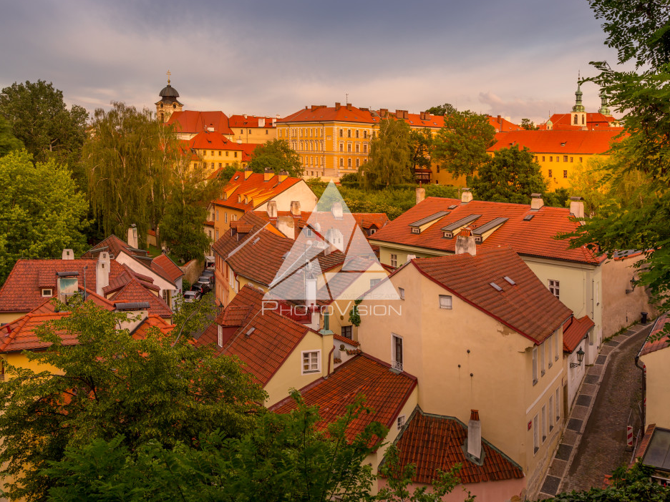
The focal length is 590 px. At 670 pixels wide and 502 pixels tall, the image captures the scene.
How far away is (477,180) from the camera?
57.8 m

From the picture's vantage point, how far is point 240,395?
12.6m

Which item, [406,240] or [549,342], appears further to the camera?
[406,240]

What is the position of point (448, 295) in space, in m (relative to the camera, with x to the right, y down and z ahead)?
(3.65, 1.44, 19.03)

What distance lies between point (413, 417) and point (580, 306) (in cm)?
1356

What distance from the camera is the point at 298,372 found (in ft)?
63.6

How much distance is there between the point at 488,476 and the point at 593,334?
14738 millimetres

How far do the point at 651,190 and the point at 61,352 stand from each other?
11.4 meters

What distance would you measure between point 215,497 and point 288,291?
19.5 meters

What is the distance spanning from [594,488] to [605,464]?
10.6 metres

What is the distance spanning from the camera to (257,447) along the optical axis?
8153mm

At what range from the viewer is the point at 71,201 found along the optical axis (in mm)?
39372

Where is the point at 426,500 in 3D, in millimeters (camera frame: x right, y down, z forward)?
(1333, 3625, 8595)

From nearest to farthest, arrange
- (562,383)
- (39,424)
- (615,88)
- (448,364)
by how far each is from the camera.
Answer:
1. (615,88)
2. (39,424)
3. (448,364)
4. (562,383)

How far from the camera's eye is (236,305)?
24.8 metres

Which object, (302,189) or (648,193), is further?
(302,189)

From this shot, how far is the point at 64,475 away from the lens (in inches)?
323

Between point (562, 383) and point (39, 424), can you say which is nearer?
point (39, 424)

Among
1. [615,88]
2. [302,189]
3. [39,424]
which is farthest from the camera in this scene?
[302,189]

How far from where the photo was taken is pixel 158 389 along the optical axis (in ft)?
36.9

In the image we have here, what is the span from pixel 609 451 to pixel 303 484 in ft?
57.2

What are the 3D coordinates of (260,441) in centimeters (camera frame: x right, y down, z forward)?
(-101, 260, 807)

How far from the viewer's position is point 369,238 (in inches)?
1591
